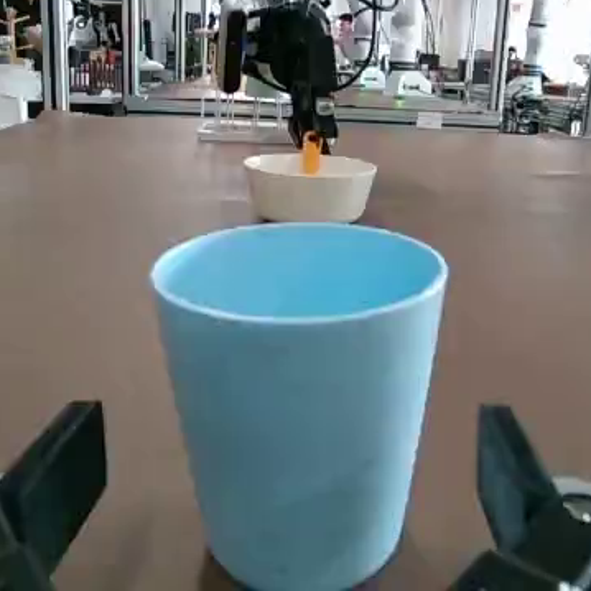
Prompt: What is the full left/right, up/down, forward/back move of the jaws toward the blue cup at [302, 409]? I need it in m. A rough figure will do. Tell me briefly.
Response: 0.00 m right, 0.01 m up and 0.01 m back, gripper frame.

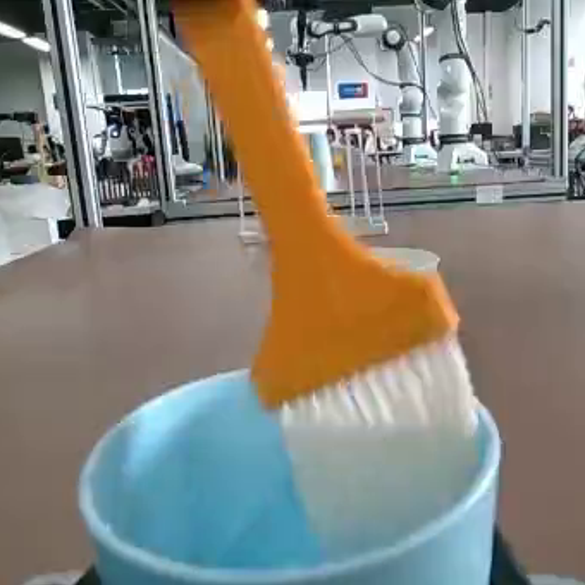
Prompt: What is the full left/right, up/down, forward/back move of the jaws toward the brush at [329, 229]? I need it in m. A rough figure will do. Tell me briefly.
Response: 0.00 m right, 0.07 m up and 0.04 m back, gripper frame.

